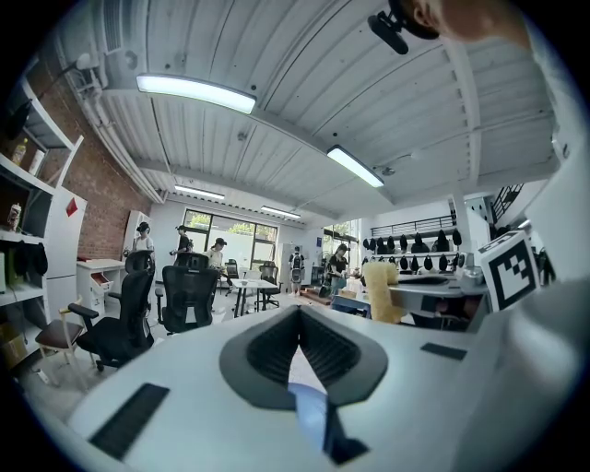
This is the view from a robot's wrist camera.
Query: From where this photo was taken, how far away is the surface at x=233, y=218 in m? Reply in plain English.
Result: From the viewpoint of this photo, the surface at x=233, y=218 is 4.37 m away.
Query: Depth estimate for the surface at x=294, y=151, please. I need it in m. Reply in plain English.
Result: The range from the camera to the surface at x=294, y=151 is 1.95 m.
Query: Find the depth of the sponge at x=380, y=290. I need it in m. Reply in plain English.
Result: The camera is separated from the sponge at x=380, y=290 by 0.15 m.
Query: Compute the depth difference, the surface at x=304, y=210 minus the surface at x=309, y=160. I need it in m. Reply in plain English.
Result: How much farther the surface at x=304, y=210 is than the surface at x=309, y=160 from the camera: 1.63 m.
